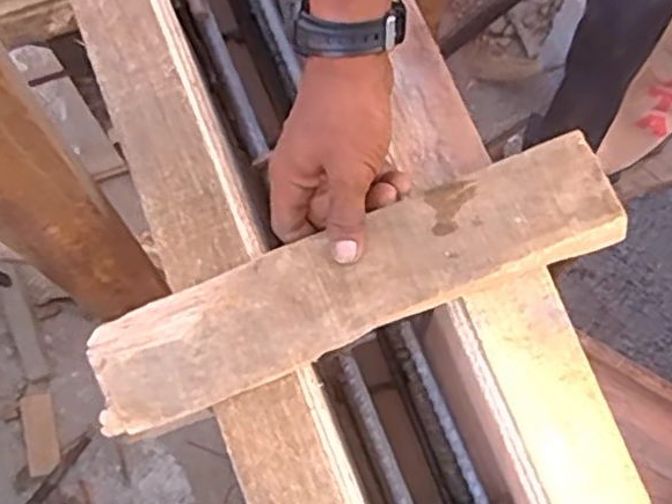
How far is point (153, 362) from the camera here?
47.0cm

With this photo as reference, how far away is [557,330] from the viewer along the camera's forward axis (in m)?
0.48

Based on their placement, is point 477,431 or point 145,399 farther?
point 477,431

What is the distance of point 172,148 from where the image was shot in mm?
525

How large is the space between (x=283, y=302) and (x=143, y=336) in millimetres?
92

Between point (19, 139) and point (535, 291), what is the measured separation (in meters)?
0.32

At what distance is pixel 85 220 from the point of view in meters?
0.52

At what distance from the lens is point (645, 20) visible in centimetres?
61.1

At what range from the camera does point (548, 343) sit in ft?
1.57

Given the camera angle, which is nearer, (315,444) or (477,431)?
(315,444)

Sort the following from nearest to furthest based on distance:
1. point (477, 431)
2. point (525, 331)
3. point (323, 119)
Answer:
1. point (323, 119)
2. point (525, 331)
3. point (477, 431)

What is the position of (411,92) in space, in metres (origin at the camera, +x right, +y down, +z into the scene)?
(0.053, -0.112, 0.534)

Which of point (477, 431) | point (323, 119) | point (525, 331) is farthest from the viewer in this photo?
point (477, 431)

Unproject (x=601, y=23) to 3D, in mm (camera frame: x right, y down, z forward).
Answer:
(233, -200, 665)

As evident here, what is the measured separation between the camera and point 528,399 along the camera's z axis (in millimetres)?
472

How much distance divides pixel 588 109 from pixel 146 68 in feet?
1.41

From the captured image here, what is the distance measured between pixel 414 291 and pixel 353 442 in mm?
123

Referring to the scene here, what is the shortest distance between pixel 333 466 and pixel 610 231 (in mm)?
234

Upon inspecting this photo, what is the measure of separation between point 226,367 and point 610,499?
0.25 m

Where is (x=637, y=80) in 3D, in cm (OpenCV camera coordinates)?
(27.2, -15.4, 68.0)

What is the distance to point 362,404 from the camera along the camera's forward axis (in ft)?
1.74

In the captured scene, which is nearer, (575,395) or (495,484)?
(575,395)

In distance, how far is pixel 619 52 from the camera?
0.67 metres
